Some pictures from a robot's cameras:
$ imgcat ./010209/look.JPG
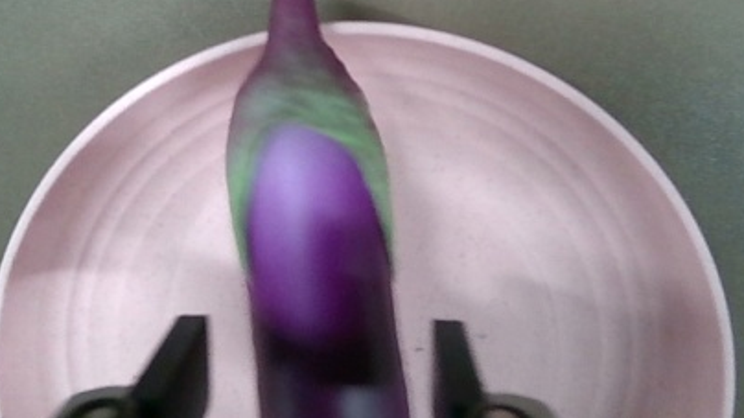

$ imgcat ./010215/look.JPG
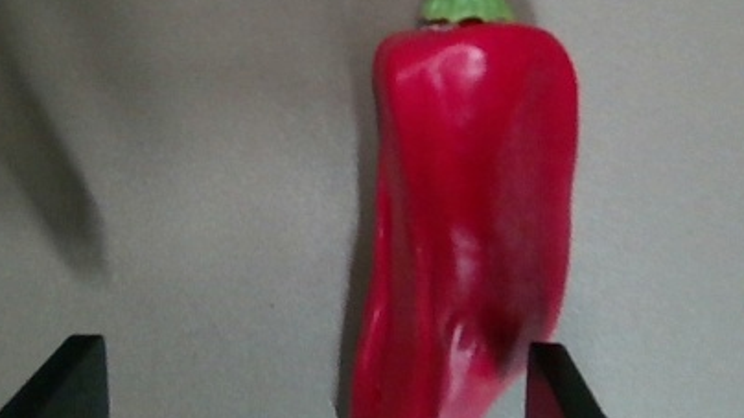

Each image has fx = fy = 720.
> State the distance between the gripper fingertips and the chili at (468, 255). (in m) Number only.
0.052
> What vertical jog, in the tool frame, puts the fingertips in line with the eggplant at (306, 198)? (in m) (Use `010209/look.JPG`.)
up 0.048
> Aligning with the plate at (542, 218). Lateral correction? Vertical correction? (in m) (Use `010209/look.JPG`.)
right 0.061; up 0.029
